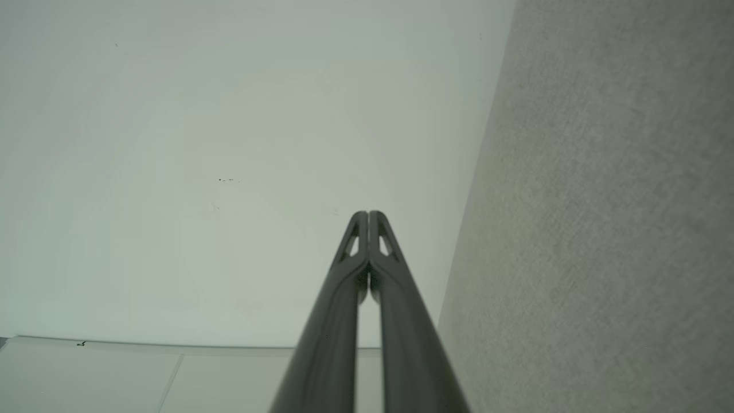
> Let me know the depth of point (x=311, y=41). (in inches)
19 in
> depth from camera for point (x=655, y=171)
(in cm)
13 cm
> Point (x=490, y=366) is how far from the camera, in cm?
31 cm
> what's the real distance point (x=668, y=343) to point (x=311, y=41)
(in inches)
22 in
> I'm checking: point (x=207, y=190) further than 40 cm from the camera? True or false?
true
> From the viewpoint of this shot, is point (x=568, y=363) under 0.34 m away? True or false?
true
